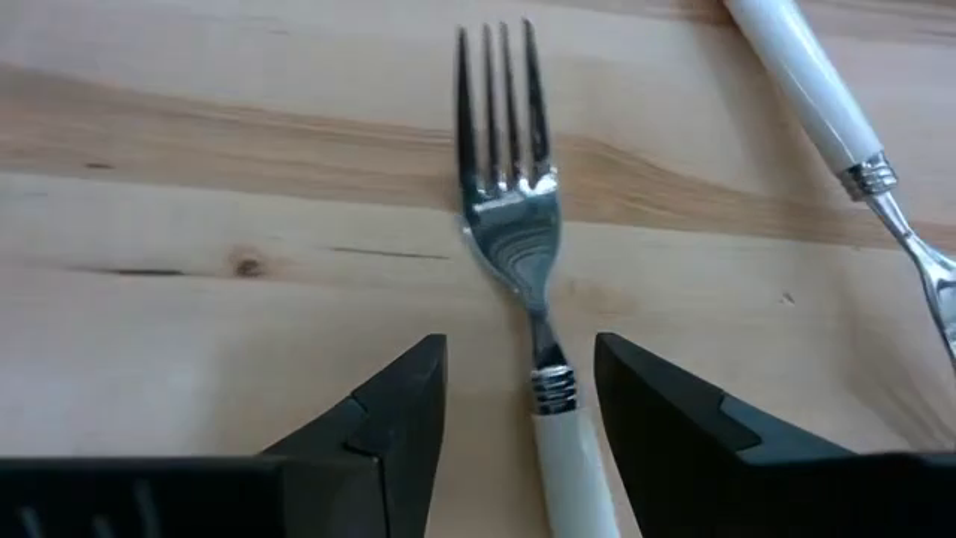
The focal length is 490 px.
Q: I need the distance between the fingertips and the white-handled fork @ (526, 269). Answer in mm. A rough figure will do. Format: JSON
A: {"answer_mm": 20}
